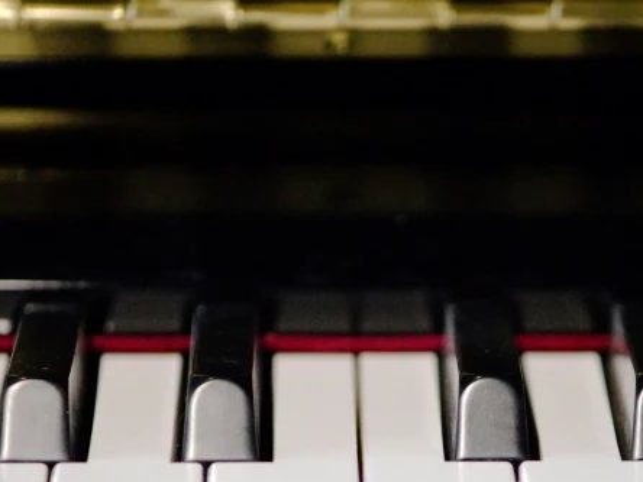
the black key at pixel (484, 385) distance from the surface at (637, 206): 4.4 cm
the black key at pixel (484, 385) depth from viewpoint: 30.0 cm
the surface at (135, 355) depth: 31.8 cm
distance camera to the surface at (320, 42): 31.7 cm
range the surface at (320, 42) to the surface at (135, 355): 6.0 cm
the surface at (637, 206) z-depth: 31.9 cm
